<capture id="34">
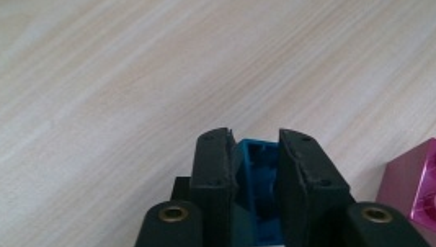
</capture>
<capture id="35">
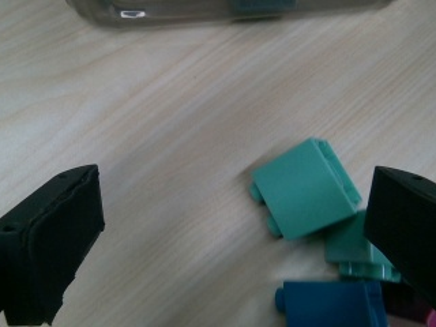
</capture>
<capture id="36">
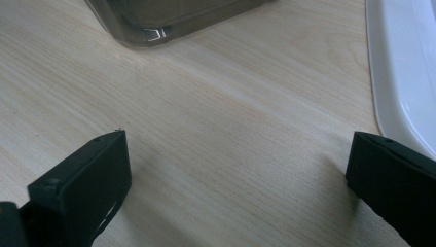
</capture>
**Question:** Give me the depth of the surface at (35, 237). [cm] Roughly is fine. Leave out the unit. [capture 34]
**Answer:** 12

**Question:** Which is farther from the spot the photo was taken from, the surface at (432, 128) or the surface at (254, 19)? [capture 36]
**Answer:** surface at (254, 19)

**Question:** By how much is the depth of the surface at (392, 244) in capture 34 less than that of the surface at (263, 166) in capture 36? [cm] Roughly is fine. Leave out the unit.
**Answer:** 4

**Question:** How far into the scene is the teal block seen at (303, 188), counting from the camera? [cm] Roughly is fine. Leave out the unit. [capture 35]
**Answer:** 11

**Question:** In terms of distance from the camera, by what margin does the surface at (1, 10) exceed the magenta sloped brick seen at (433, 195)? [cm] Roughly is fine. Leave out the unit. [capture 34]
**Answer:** 5

